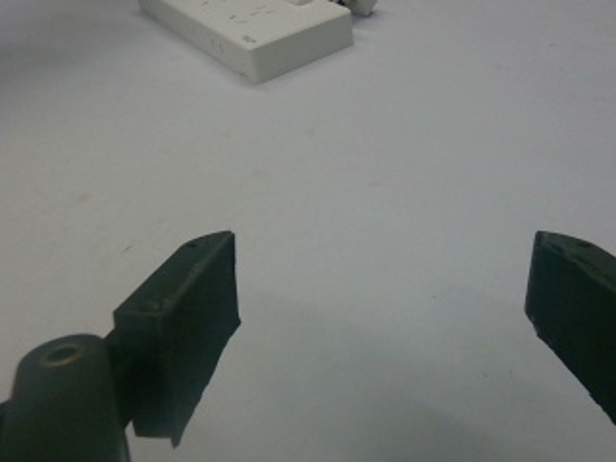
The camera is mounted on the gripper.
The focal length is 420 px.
How far does the camera sit from pixel (397, 118)? (Unit: m)
Its depth is about 0.232 meters.
What's the range from the camera to pixel (374, 324)? (Unit: m)
Maybe 0.143 meters.
depth of pixel (443, 56)
(Unit: m)
Maybe 0.280 meters.
Give me the direct distance from pixel (443, 56) to pixel (397, 118). (Unit: m)
Approximately 0.086 meters.
Determine whether pixel (359, 332) is positioned farther from the camera than pixel (407, 112).
No
How far away does pixel (547, 420) sit from the point where this was shot? (Unit: m)
I'd say 0.113 meters.
